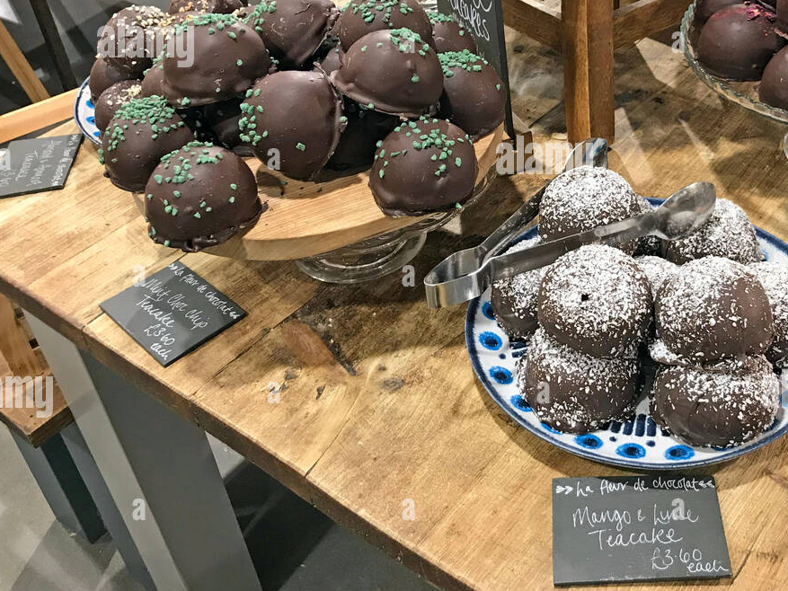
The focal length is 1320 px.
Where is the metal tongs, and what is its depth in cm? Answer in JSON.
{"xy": [498, 265], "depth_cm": 78.5}
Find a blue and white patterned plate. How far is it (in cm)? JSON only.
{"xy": [642, 427], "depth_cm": 74.2}
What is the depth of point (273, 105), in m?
0.766
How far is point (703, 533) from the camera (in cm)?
71.5
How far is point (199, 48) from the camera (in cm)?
77.1
